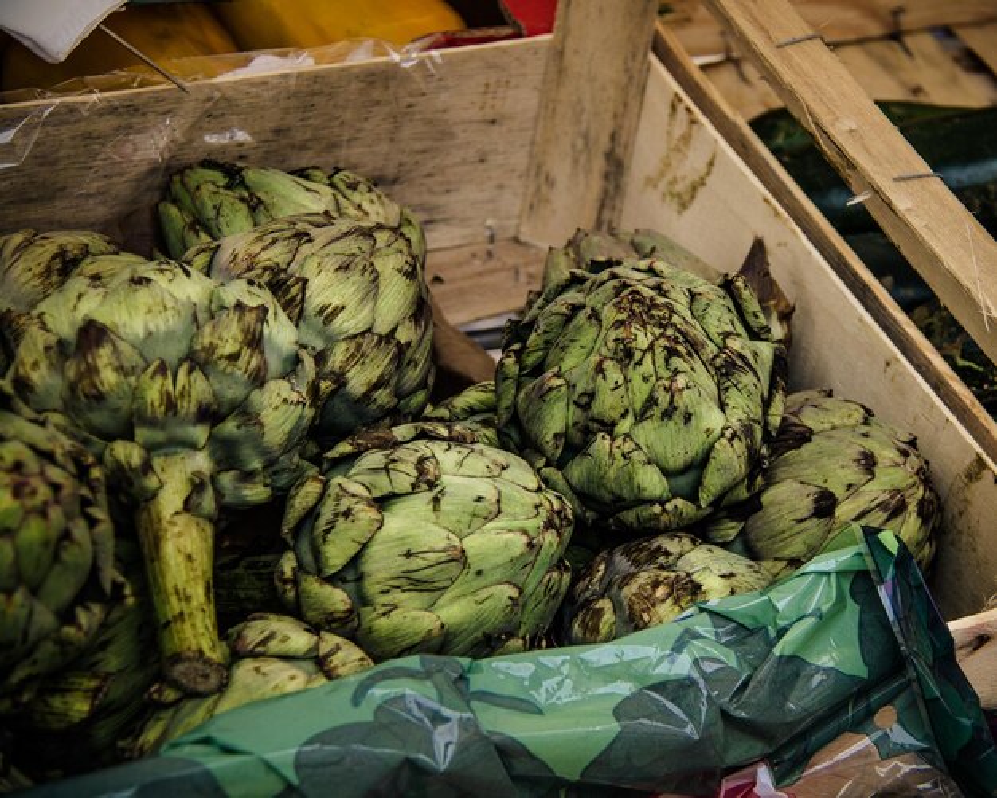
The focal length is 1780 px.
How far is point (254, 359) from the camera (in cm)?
60.4
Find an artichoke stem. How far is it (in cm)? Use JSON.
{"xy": [183, 574], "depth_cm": 57.9}
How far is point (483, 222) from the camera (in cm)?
92.1
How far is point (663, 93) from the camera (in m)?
0.865
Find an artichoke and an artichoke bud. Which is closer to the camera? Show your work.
Artichoke: at (427, 547), depth ≈ 61.9 cm
Artichoke bud: at (833, 485), depth ≈ 69.6 cm
Depths: 61.9 < 69.6
Closer to the camera: artichoke
